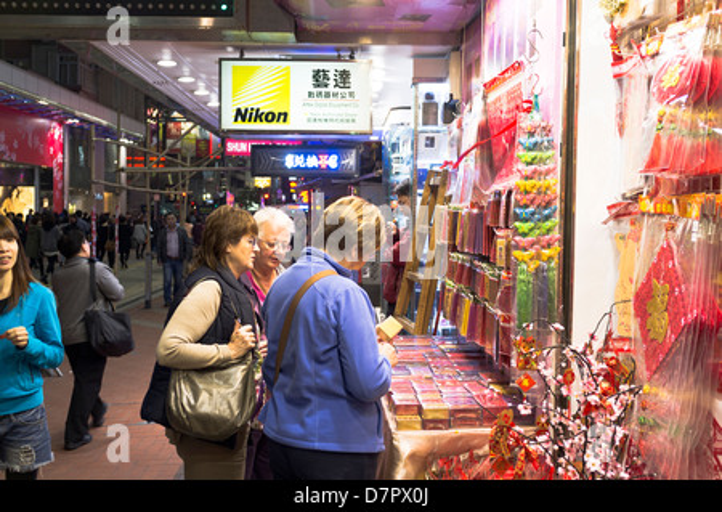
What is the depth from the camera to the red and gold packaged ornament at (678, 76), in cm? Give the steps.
Edge pixels: (675, 54), (675, 101)
Physical size across the line of sight: about 13.2 cm
Size in pixels = 101 - 54 = 47 px
Focal length: about 690 px
Depth = focal length * physical size / size in pixels = 690 * 13.2 / 47 = 193.8 cm
